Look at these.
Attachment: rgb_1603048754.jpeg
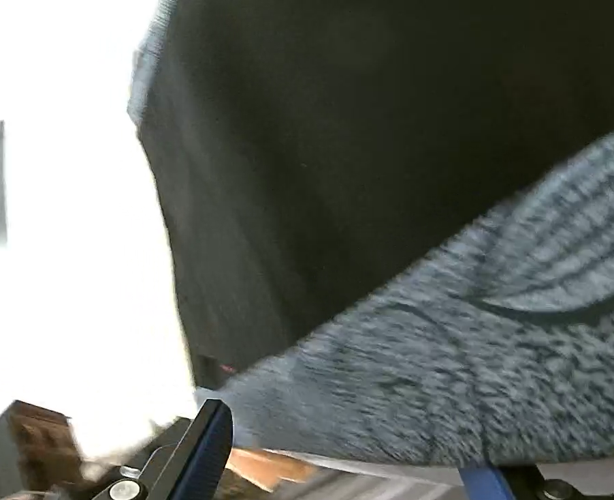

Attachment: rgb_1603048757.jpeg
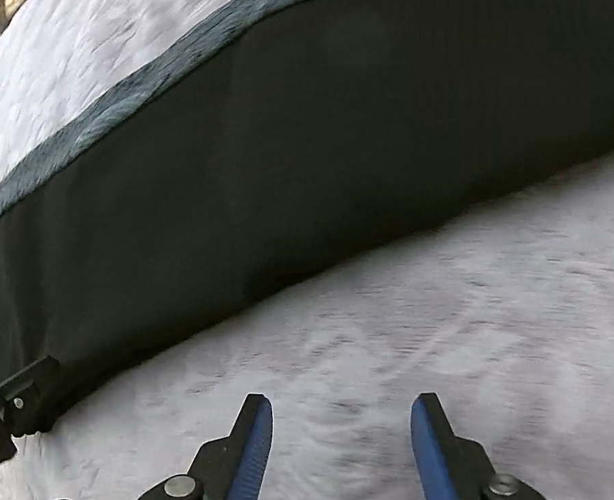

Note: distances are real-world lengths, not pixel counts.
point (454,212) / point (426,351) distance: 0.2ft
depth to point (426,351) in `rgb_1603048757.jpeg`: 0.5ft
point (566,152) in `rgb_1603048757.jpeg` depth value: 0.5ft
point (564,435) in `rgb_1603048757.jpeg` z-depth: 0.4ft
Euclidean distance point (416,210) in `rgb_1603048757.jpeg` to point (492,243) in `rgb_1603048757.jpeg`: 0.1ft
